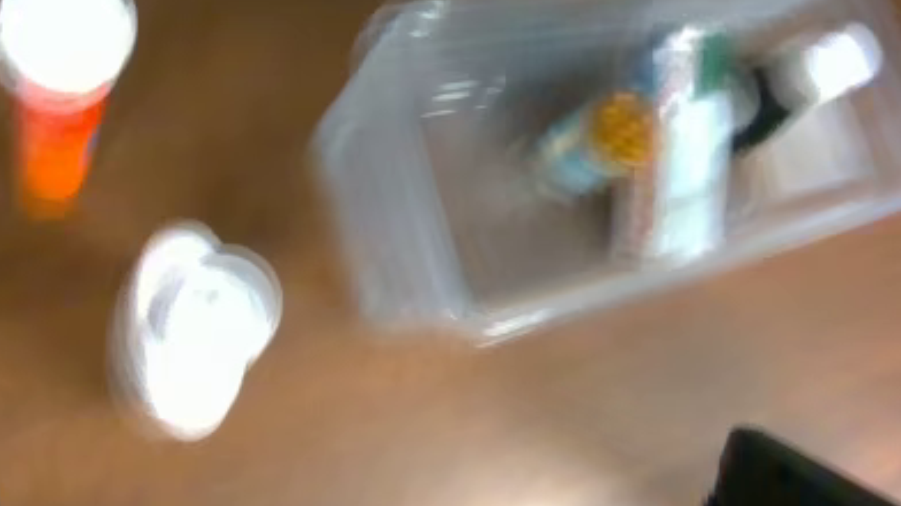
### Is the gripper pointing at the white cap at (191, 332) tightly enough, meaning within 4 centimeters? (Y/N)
N.

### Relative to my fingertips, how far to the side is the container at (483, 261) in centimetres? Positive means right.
6.5

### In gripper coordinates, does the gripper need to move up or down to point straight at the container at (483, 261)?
down

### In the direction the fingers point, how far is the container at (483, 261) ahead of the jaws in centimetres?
27.2

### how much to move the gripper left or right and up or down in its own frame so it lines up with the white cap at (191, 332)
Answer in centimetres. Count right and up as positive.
[-4.6, -4.8]

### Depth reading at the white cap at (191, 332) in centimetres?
20.4

